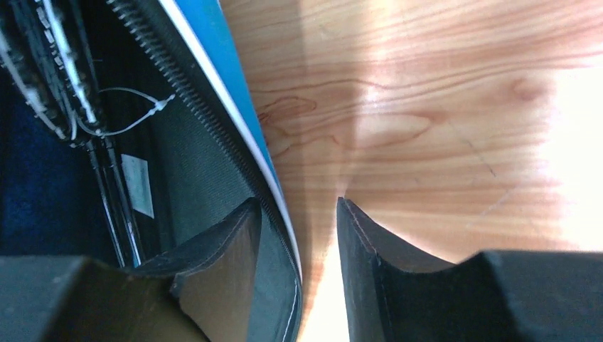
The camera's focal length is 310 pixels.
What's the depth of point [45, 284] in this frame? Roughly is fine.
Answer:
Roughly 3 cm
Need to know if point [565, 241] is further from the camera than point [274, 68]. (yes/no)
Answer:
No
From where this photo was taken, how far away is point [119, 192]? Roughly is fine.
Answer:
Roughly 21 cm
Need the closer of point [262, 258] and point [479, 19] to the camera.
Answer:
Point [479, 19]
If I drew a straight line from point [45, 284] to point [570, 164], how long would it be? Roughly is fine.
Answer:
Roughly 14 cm
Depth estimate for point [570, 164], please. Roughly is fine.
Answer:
Roughly 10 cm
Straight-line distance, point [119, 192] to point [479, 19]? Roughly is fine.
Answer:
Roughly 22 cm
